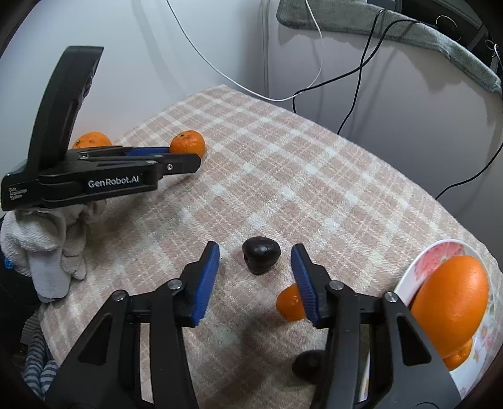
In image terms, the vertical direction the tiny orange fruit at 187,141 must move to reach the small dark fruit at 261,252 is down.
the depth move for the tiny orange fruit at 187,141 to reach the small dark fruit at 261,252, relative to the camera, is closer
